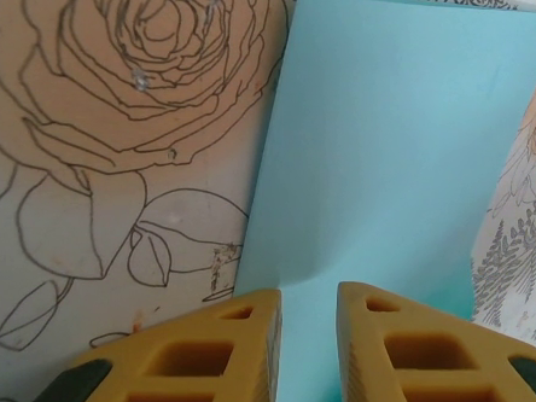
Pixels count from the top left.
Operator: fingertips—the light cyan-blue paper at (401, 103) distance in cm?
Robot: ~4.4 cm
